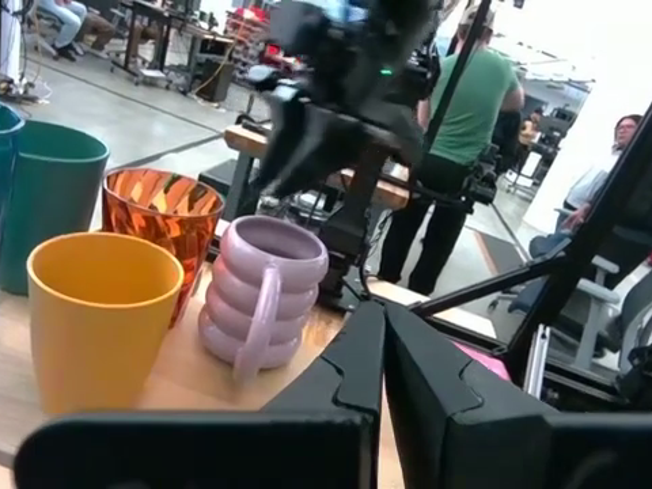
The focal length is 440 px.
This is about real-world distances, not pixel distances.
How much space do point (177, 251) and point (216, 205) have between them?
54mm

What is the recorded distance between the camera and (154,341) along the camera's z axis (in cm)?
25.8

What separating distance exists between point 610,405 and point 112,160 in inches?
129.95

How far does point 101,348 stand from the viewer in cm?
23.8

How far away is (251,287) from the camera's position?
31.7cm

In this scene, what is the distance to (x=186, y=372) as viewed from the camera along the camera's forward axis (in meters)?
0.338

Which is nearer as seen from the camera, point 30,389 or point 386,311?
point 386,311

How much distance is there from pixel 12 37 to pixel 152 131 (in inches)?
47.33

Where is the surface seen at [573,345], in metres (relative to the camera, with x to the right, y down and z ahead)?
(1.121, 0.457, 1.916)

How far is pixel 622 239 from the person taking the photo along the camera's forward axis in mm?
1998

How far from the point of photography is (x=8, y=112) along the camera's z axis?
268mm

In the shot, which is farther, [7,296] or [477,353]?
[477,353]

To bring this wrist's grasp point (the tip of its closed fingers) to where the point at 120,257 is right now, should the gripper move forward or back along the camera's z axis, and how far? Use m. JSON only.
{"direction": "forward", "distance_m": 0.178}

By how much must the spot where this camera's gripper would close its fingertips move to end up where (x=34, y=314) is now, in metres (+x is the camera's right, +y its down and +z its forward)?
(-0.170, 0.017, 0.130)

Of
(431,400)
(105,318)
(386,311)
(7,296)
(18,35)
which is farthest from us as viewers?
(18,35)

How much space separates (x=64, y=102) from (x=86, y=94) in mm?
443

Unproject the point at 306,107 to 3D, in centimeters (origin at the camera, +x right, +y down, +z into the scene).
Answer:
(-1.5, -10.7, 34.6)

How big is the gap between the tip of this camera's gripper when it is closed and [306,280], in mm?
226

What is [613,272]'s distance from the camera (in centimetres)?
205.6

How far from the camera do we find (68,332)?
0.761ft

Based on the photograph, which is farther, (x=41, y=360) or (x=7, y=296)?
(x=7, y=296)

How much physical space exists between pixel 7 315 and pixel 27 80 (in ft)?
14.511

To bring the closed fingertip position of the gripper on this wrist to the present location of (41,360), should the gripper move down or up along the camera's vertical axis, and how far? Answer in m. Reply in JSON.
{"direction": "down", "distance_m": 0.045}

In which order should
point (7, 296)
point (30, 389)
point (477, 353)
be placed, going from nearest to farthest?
point (30, 389) → point (7, 296) → point (477, 353)

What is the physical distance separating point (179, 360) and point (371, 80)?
26.2cm

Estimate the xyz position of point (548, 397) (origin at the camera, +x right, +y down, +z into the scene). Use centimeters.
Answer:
(40.2, 27.7, 77.0)

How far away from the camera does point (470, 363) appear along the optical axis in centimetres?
7.1
